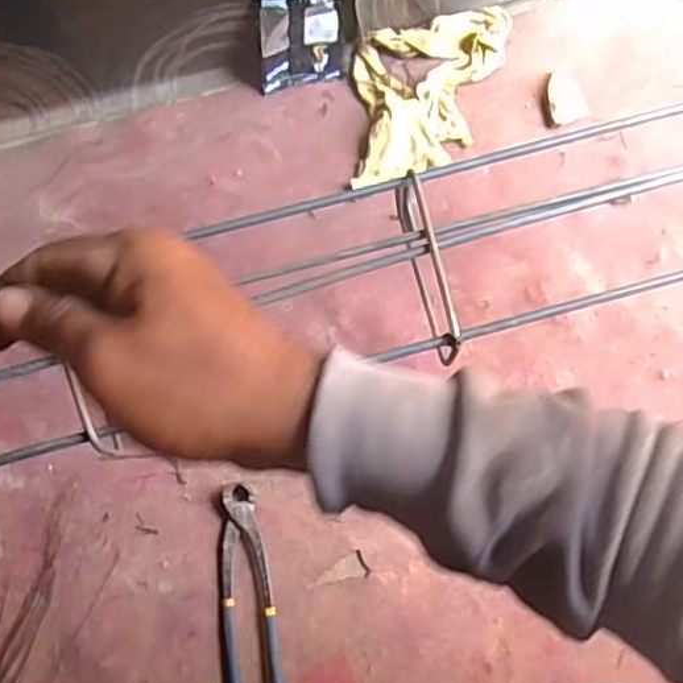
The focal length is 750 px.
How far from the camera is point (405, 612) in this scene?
2.202 ft

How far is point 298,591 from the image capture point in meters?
0.67

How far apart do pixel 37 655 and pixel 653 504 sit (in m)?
0.59

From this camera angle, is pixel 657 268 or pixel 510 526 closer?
pixel 510 526

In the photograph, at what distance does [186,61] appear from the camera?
80.7cm

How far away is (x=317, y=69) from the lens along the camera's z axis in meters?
0.81

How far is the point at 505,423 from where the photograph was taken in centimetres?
26.5

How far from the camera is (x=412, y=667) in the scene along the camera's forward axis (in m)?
0.66

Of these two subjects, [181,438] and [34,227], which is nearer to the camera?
[181,438]

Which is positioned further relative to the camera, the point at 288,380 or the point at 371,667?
the point at 371,667

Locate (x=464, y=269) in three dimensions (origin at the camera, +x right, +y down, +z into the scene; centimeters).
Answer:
(12.5, -7.3, 75.8)

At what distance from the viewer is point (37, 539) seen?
695 mm

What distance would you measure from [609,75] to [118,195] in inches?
21.83

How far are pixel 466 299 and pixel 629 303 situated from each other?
16.5 centimetres

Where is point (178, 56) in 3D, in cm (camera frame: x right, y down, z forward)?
(-17.4, -30.5, 79.7)

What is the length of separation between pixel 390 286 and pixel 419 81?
0.765 ft

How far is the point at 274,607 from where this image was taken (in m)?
0.67

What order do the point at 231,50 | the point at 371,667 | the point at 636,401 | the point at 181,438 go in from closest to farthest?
1. the point at 181,438
2. the point at 371,667
3. the point at 636,401
4. the point at 231,50

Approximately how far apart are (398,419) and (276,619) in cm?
46.3

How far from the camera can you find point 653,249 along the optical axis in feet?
2.53

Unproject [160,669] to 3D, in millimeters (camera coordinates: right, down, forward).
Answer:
(-160, 289, 658)

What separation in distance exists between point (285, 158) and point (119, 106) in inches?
7.68

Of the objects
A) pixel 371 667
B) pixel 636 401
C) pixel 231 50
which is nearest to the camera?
pixel 371 667
